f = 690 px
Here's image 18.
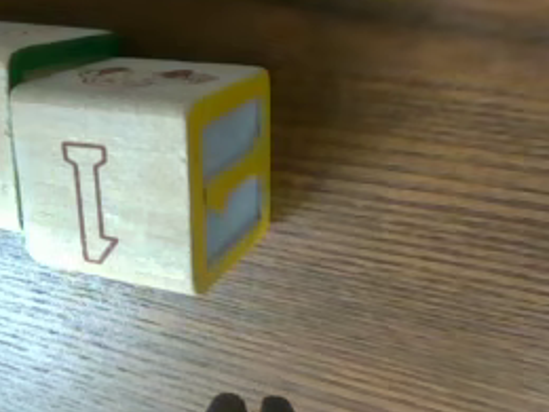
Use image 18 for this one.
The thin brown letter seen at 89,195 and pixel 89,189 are 0.001 meters apart.
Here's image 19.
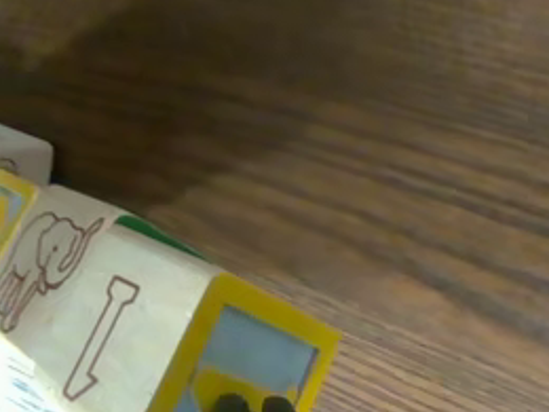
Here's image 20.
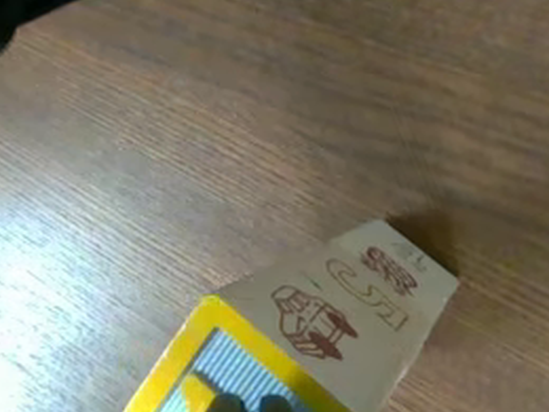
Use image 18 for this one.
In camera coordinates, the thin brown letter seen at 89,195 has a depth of 0.101 meters.
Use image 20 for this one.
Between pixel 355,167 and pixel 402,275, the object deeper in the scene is pixel 355,167.
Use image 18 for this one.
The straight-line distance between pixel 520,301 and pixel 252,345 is 0.052 meters.
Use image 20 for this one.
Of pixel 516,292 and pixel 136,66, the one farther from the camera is pixel 136,66.
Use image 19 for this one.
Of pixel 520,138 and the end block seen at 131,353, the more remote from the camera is pixel 520,138.
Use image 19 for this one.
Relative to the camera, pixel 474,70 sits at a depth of 0.139 meters.
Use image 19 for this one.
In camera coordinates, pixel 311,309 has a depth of 0.159 meters.
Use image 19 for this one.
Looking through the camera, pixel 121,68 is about 0.169 meters away.
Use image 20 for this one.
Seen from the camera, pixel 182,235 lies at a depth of 0.244 meters.
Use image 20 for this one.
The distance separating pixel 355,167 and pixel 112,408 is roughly 0.131 meters.
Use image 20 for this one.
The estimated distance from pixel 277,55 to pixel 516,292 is 0.104 meters.
